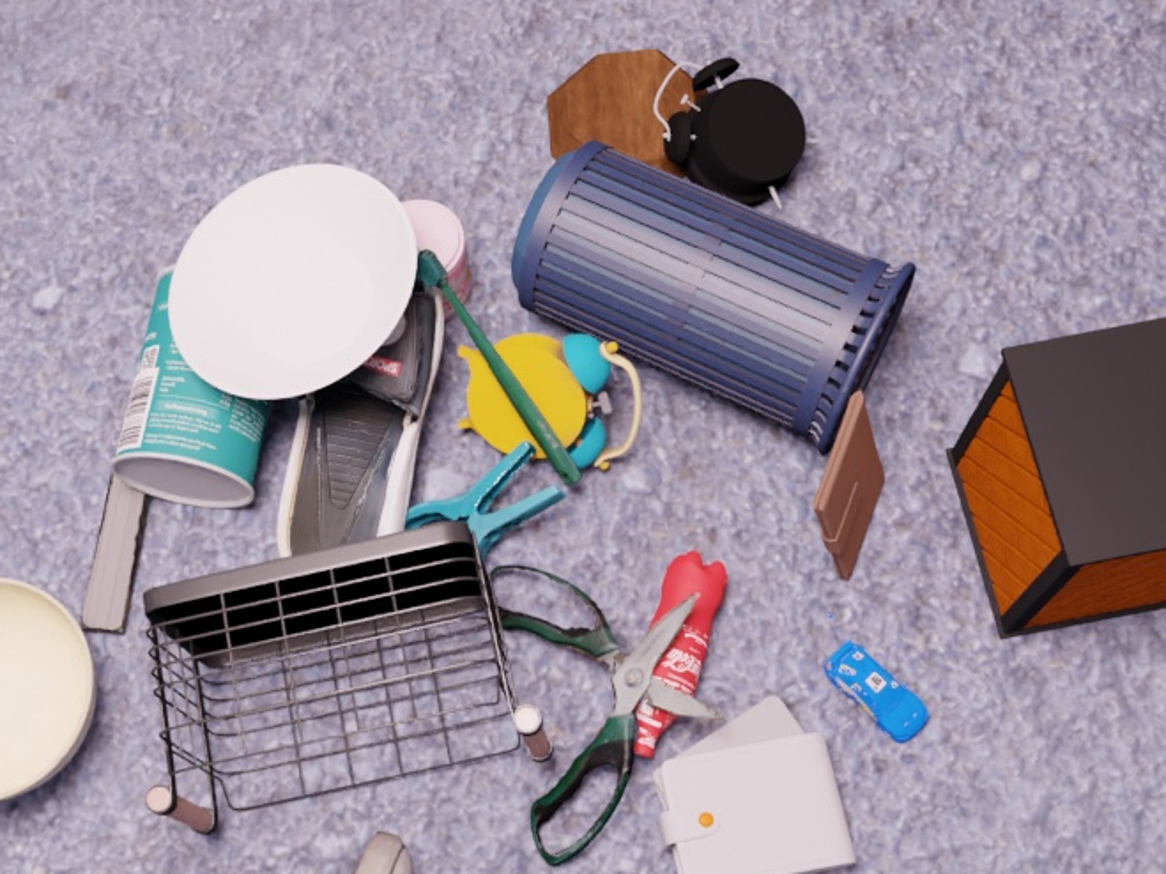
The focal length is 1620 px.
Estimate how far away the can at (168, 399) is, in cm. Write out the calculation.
Edges: (171, 272), (120, 478)
Real size parallel to the image plane ~ 14.9 cm
Size in the image = sqrt((171 - 120)**2 + (478 - 272)**2) = 212 px
Depth = focal length * real size / size in the image = 1620 * 14.9 / 212 = 113.9 cm
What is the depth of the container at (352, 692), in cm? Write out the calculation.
Edges: (159, 711), (502, 633)
Real size parallel to the image plane ~ 22.3 cm
Size in the image = sqrt((502 - 159)**2 + (711 - 633)**2) = 352 px
Depth = focal length * real size / size in the image = 1620 * 22.3 / 352 = 102.6 cm
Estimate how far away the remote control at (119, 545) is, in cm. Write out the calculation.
Edges: (126, 481), (98, 633)
Real size parallel to the image plane ~ 11.0 cm
Size in the image = sqrt((126 - 98)**2 + (633 - 481)**2) = 155 px
Depth = focal length * real size / size in the image = 1620 * 11.0 / 155 = 115.0 cm
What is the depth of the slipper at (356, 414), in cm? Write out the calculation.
Edges: (420, 284), (363, 541)
Real size parallel to the image plane ~ 17.9 cm
Size in the image = sqrt((420 - 363)**2 + (541 - 284)**2) = 263 px
Depth = focal length * real size / size in the image = 1620 * 17.9 / 263 = 110.3 cm
